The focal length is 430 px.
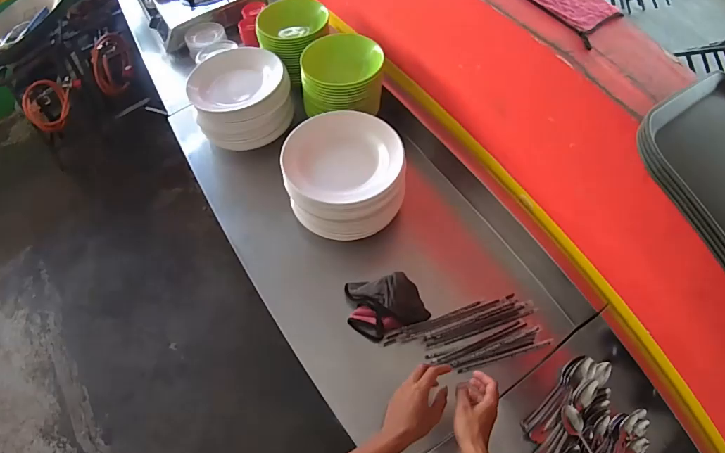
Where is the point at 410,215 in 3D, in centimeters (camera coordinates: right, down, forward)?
(10.1, -2.4, 91.4)

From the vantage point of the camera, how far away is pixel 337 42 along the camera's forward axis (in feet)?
2.799

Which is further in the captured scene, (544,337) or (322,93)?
(322,93)

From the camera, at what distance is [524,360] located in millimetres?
737

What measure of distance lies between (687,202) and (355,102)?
0.719m

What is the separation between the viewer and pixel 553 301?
0.780 metres

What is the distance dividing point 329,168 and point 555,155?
404 millimetres

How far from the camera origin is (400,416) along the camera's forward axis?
57.1cm

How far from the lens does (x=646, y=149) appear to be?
1.383 feet

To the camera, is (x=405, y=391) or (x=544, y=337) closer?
(x=405, y=391)

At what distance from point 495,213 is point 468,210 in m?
0.058

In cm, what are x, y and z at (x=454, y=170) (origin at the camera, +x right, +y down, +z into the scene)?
(20.7, -12.5, 94.9)

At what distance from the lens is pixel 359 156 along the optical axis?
2.594 ft

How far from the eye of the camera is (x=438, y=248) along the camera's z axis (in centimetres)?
86.8

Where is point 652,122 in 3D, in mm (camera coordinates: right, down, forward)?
(354, -128, 429)

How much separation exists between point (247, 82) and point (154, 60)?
1.940 feet

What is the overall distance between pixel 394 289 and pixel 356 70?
457 mm

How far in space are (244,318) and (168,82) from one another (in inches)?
34.06

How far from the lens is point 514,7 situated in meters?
0.616

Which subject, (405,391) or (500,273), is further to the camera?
(500,273)

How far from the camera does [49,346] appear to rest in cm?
151.1
